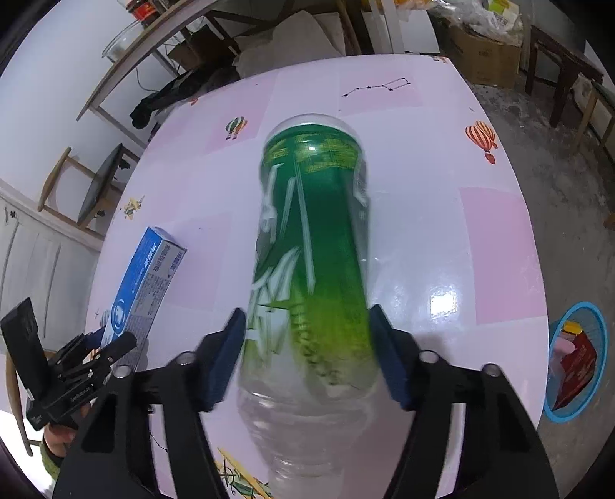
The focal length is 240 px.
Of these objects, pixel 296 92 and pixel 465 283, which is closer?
pixel 465 283

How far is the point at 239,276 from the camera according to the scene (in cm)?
18.4

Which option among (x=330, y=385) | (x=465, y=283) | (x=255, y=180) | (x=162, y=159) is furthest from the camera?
(x=162, y=159)

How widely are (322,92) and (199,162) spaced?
0.182m

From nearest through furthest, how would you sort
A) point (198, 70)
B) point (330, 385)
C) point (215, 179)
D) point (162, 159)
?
point (330, 385)
point (215, 179)
point (162, 159)
point (198, 70)

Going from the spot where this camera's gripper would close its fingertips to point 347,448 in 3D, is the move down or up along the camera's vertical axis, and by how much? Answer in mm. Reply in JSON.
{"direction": "down", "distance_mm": 83}

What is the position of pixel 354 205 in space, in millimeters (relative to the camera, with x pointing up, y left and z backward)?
(22, -23, -107)

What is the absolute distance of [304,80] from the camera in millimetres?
267

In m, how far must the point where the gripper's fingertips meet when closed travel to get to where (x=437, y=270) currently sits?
0.086

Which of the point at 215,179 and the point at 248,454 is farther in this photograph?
the point at 215,179

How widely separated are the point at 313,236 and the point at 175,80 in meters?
1.228

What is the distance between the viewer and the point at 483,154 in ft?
0.468

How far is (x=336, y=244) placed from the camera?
96mm

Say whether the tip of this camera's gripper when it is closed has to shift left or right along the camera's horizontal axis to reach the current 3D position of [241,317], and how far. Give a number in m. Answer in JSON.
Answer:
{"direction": "left", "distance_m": 0.030}

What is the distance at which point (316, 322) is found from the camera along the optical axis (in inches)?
3.39

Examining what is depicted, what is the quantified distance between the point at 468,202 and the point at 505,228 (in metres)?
0.034

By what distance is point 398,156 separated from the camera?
0.559 ft

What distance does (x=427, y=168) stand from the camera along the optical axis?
6.19 inches

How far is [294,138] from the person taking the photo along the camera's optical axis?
0.111 metres

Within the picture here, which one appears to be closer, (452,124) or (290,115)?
(452,124)

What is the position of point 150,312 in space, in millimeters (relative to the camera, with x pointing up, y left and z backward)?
(-61, 159, -202)

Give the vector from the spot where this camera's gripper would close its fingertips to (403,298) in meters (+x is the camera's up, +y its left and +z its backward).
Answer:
(0.009, -0.059, -0.005)

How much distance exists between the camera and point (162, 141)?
1.261 ft

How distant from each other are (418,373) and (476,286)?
0.087 meters

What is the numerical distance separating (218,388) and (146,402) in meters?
0.029

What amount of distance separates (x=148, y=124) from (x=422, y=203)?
1.233 metres

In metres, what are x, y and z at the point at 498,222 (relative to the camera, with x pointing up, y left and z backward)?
(0.022, -0.135, -0.124)
